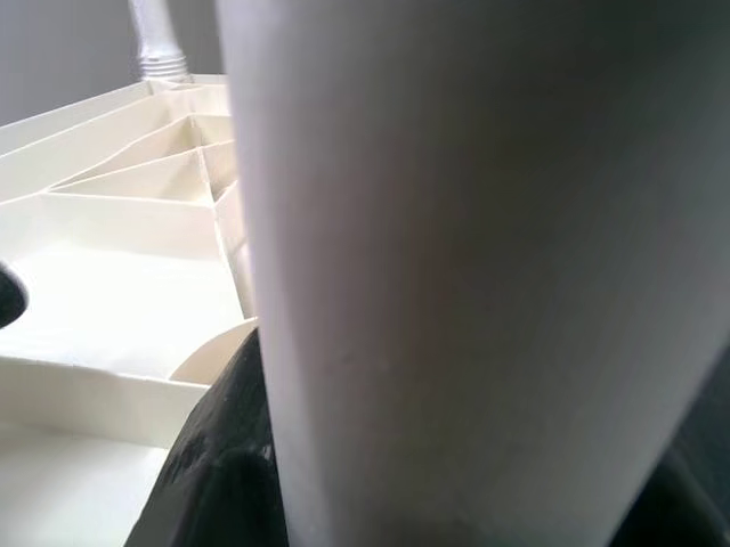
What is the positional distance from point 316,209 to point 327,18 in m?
0.018

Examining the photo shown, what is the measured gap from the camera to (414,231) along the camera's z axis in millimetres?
49

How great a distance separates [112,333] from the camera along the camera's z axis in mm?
196

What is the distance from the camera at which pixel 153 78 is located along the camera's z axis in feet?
1.504

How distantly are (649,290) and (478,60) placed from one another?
1.22 inches

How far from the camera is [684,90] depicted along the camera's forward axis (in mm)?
42

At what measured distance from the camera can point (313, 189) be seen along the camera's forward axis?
5.0 centimetres

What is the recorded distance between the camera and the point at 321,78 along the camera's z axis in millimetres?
45

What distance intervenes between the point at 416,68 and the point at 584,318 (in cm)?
3.3

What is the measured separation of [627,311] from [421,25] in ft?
0.124

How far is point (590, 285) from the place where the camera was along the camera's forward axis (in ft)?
0.164

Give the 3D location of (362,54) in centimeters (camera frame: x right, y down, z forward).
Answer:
(0.0, -2.0, 4.4)

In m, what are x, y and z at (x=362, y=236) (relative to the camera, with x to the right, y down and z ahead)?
(0.000, -0.003, 0.050)

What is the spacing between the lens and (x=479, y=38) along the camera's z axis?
4.2cm

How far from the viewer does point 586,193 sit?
0.046 metres

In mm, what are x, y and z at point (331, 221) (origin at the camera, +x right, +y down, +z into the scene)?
(-4, -5, 50)
